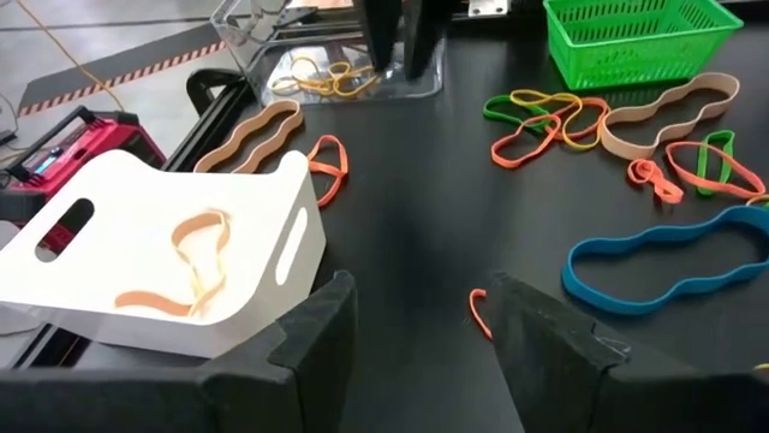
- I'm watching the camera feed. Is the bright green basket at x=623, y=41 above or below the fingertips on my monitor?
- In the frame, the bright green basket at x=623, y=41 is above the fingertips.
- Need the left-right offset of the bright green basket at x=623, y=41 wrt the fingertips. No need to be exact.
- From here, 211 mm to the right.
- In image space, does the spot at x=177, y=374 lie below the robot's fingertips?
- Yes.
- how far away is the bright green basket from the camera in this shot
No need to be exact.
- Maybe 365 mm.
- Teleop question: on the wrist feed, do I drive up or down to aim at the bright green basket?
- Needs to go up.
